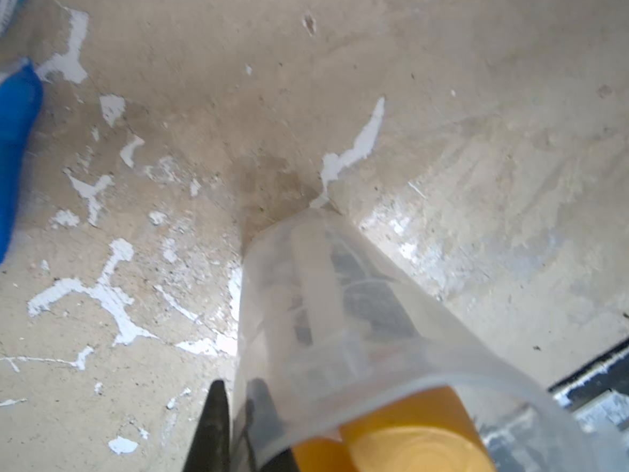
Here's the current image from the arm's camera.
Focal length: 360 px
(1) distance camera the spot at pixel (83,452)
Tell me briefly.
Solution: Estimated at 21.1 centimetres.
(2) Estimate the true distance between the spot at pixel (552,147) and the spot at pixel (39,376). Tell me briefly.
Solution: Just about 31.9 centimetres.
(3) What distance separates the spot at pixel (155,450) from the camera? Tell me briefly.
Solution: I'd say 22.2 centimetres.
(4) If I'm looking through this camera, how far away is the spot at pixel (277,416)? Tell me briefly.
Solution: 8.1 centimetres or so.
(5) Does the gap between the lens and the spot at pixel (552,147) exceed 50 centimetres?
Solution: no
